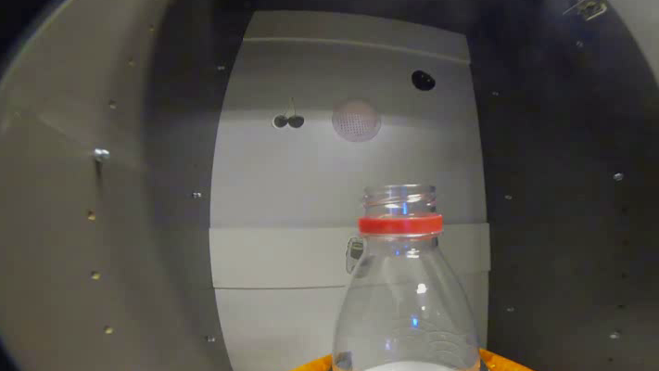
Q: The pale back panel at pixel (342, 172) vs the bottle at pixel (407, 357): how much deeper into the scene is the first, in meters?
A: 0.269
Q: If you stretched a string from the spot at pixel (468, 120) straight to the round vent at pixel (357, 119), how long would it be, in meters?
A: 0.163
Q: what depth is the round vent at pixel (357, 119) at
Use meters.
A: 0.367
Q: Which one is farther, camera-wise: the spot at pixel (589, 257) or the spot at pixel (538, 25)?
A: spot at pixel (538, 25)
Q: The spot at pixel (557, 229) and the spot at pixel (516, 167): which is further from the camera?
A: spot at pixel (516, 167)
Q: Camera-wise, the spot at pixel (468, 120) or the spot at pixel (507, 316), which is closer?
A: spot at pixel (507, 316)
